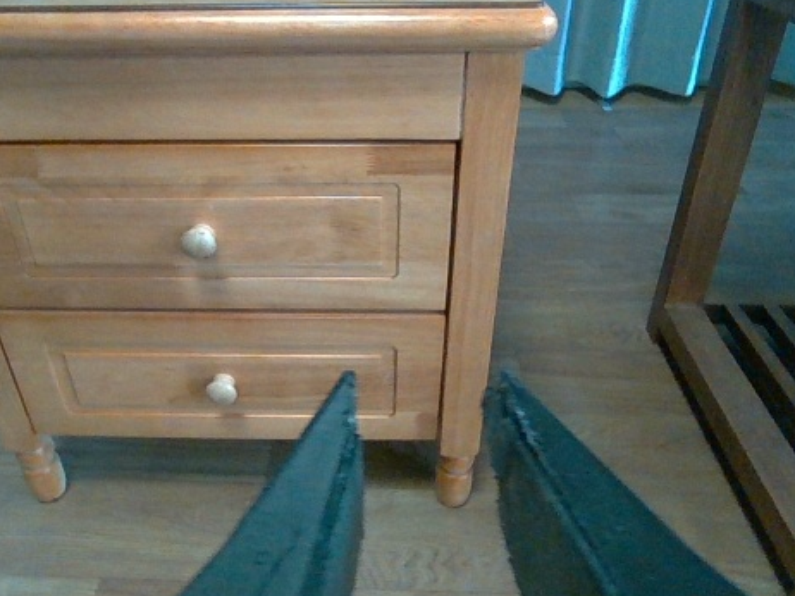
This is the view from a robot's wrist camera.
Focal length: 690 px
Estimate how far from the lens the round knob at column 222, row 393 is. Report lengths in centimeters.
Around 57.2 centimeters.

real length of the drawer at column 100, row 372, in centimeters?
Around 36.5 centimeters.

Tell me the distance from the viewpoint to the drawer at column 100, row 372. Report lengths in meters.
Around 0.585 meters.

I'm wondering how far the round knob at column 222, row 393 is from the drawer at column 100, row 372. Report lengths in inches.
Around 4.3 inches.

